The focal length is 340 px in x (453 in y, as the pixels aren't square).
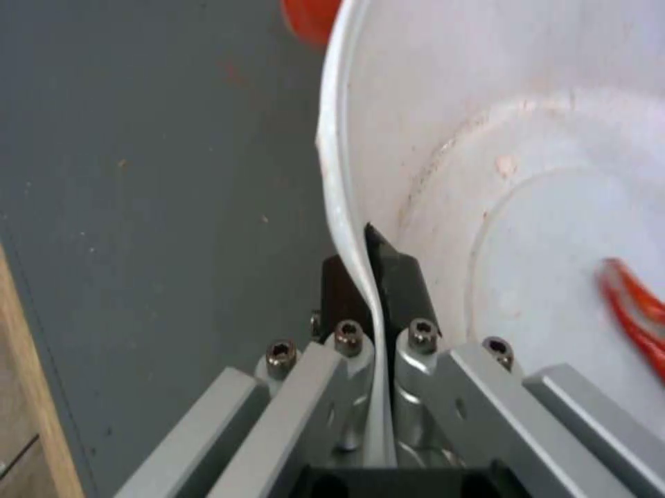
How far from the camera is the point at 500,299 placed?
0.16m

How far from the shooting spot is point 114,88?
0.558 ft

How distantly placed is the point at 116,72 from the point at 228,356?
12.6cm

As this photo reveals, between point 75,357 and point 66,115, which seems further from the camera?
point 66,115

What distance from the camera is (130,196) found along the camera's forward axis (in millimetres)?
156

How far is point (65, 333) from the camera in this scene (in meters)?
0.14

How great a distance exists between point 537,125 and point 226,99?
0.535ft

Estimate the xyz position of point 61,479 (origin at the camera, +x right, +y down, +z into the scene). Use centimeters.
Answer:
(-9.9, 6.4, 12.2)

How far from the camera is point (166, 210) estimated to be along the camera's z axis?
0.513 ft

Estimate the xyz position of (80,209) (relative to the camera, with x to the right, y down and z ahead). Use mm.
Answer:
(-114, -13, 151)

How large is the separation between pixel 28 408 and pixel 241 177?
4.25 inches

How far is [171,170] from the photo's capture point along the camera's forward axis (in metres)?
0.16

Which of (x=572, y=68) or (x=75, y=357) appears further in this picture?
(x=572, y=68)

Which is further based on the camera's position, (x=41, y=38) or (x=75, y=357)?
(x=41, y=38)

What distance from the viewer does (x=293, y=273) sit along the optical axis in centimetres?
15.6

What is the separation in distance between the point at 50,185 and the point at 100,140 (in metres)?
0.03

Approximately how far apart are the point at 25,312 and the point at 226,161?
0.10 m

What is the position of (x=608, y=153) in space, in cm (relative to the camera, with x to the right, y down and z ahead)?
(14.1, -3.6, 17.1)

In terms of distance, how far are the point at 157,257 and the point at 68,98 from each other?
8.0 centimetres

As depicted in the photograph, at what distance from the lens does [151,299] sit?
0.14 m

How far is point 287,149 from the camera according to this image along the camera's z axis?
0.17 m
